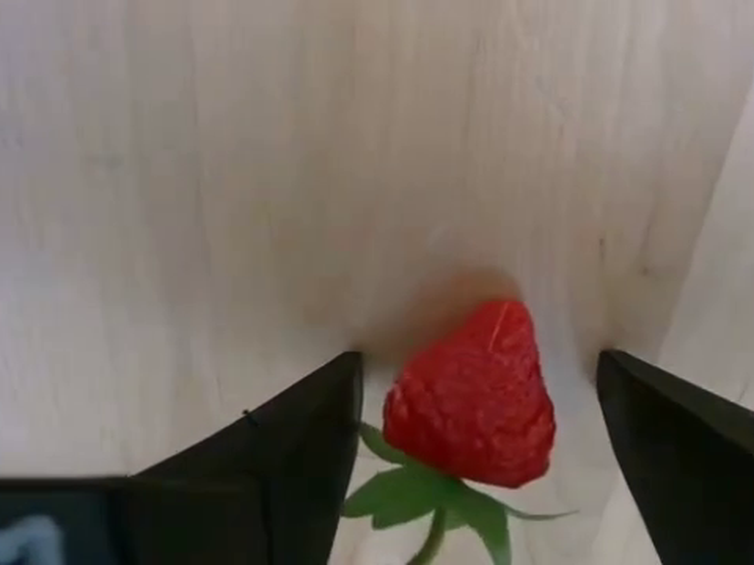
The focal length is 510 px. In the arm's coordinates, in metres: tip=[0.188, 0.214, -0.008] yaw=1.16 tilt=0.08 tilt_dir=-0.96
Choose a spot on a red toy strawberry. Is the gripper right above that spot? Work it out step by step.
Red toy strawberry: at (468, 413)
Going straight down, the gripper lands at: (479, 372)
Offset right in the image ≈ -0.003 m
Offset up in the image ≈ 0.001 m
Image right, in the arm's axes = (cos(yaw), sin(yaw)) = (cos(1.16), sin(1.16)) = (0.399, 0.917)
Image up, in the arm's axes = (-sin(yaw), cos(yaw)) = (-0.917, 0.399)
Move = offset right * image right + offset up * image up = -0.003 * (0.399, 0.917) + 0.001 * (-0.917, 0.399) = (-0.002, -0.002) m
Goal = tip + move = (0.188, 0.214) + (-0.002, -0.002) = (0.186, 0.212) m
Distance to move = sqrt((-0.002)^2 + (-0.002)^2) = 0.003 m
Lined up (within 0.02 m)? 0.003 < 0.02, so yes
